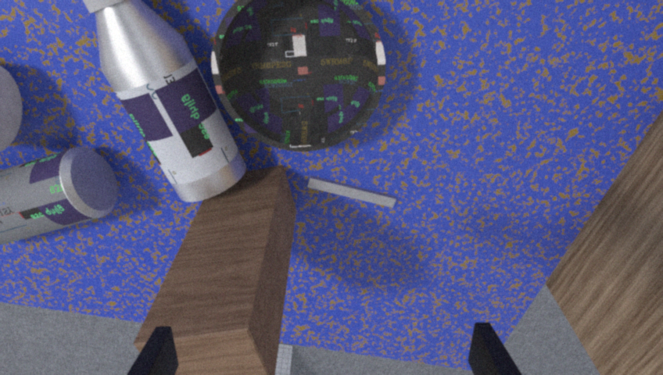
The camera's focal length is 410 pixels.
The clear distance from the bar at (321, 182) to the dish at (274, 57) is 4.5 centimeters.
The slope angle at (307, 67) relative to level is 0°.
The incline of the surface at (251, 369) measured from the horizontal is 0°.
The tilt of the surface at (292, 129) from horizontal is 65°.
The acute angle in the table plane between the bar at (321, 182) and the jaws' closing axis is 16°.
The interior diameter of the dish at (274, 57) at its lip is 9.5 centimeters.
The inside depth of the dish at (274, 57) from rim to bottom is 3.1 centimeters.
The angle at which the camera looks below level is 58°.
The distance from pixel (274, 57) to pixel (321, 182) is 10.2 centimeters.
